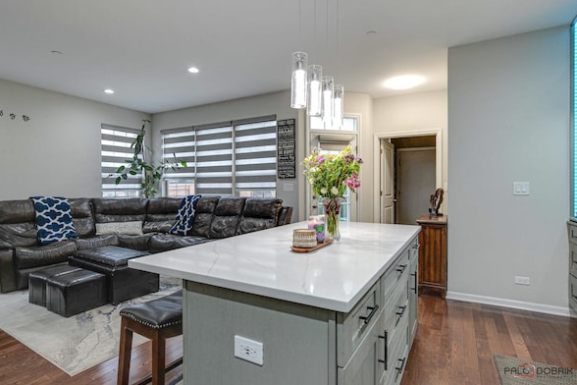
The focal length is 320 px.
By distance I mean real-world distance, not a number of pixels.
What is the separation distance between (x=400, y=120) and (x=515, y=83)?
6.90 ft

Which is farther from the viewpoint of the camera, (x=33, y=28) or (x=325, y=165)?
(x=33, y=28)

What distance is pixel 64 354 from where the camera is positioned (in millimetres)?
2316

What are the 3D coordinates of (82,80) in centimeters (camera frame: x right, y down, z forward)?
(-289, -158, 447)

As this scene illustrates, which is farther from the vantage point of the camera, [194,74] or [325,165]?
[194,74]

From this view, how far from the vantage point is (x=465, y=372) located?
2.19m

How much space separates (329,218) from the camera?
2064mm

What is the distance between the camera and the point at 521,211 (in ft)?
10.7

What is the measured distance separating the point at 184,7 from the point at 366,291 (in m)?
2.69

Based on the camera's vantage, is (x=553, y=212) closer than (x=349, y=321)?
No

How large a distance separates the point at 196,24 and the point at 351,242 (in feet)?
7.98

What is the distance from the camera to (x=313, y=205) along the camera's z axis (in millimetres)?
5027

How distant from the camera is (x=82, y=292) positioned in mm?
2982

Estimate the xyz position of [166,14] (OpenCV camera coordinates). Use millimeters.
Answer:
(-1067, -1553, 2783)

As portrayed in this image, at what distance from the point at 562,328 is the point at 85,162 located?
260 inches

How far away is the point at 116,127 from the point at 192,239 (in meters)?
2.98

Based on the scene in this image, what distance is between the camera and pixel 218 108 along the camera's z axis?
19.3 ft

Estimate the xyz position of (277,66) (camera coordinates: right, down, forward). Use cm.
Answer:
(-15, -160, 408)

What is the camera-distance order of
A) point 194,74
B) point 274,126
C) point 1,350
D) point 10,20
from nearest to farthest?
1. point 1,350
2. point 10,20
3. point 194,74
4. point 274,126

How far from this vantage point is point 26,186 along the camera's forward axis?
4.72 metres

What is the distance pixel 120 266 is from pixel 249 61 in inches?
107

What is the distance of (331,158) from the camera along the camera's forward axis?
2021 millimetres

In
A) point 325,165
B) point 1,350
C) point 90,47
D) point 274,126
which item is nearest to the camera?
point 325,165
